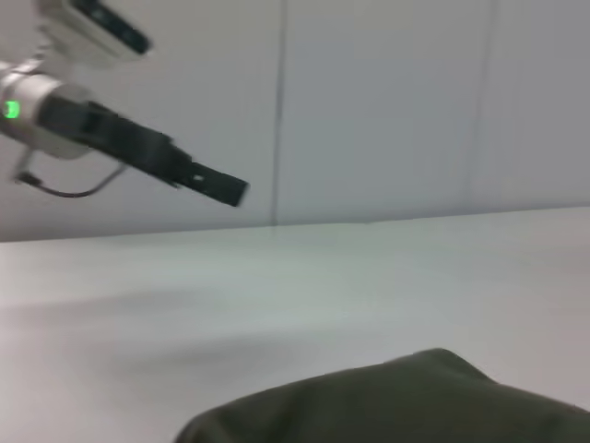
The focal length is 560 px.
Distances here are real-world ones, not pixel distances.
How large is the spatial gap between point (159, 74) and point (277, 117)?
0.188 metres

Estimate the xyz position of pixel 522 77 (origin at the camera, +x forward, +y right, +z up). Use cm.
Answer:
(104.7, 41.2, 27.1)

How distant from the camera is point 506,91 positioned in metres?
1.040

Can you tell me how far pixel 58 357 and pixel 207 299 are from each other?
16.8cm

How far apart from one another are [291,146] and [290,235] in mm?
155

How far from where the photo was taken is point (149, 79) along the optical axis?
0.806 m

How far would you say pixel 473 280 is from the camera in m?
0.675

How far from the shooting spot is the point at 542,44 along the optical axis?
3.436 ft

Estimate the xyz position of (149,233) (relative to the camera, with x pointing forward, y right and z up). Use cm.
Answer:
(85.0, -22.9, -1.4)

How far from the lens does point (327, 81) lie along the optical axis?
90.5cm

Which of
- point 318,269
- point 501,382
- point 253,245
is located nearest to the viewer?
point 501,382

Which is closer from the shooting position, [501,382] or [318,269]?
[501,382]

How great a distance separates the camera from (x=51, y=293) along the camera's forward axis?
573mm

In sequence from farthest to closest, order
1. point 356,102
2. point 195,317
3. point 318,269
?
point 356,102
point 318,269
point 195,317

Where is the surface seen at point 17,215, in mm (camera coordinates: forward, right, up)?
(781, -392, 12)

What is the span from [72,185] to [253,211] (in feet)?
0.888

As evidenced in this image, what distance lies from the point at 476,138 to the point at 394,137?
176 mm

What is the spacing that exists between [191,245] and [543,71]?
0.743 meters

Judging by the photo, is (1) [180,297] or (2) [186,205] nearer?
(1) [180,297]

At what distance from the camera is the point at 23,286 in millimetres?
590

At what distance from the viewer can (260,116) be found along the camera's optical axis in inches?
34.47

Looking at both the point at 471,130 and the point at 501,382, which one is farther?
the point at 471,130

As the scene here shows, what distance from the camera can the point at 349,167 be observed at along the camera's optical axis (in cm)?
95.4
